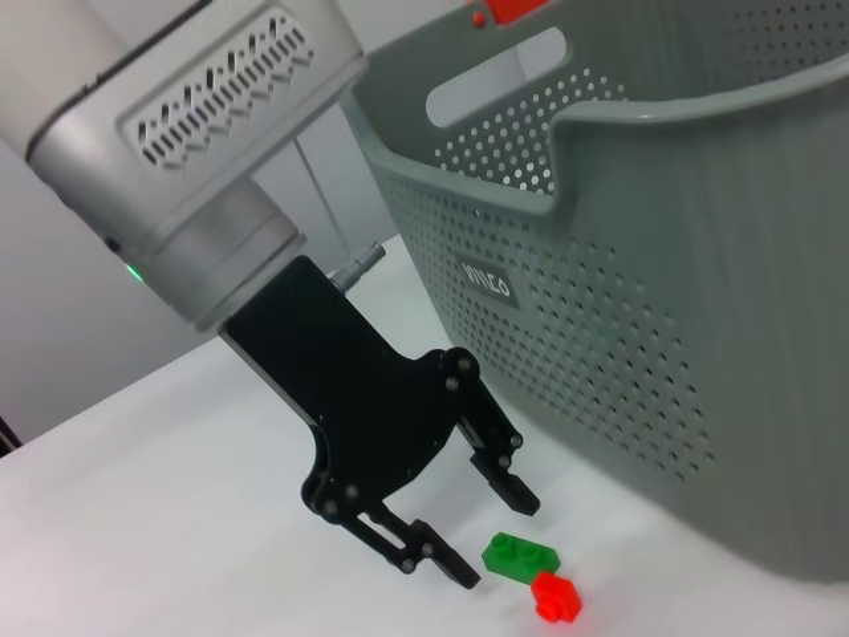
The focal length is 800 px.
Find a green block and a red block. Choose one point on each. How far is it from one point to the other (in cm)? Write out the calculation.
Green block: at (520, 550), depth ≈ 35.6 cm
Red block: at (557, 599), depth ≈ 32.5 cm
Difference in the image plane ≈ 1.6 cm
Depth difference = 35.6 - 32.5 = 3.1 cm
Total distance = sqrt(difference in the image plane^2 + depth difference^2) = sqrt(1.6^2 + 3.1^2) = 3.5 cm
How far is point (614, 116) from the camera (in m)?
0.218
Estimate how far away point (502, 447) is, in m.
0.343
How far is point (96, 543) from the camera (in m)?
0.515
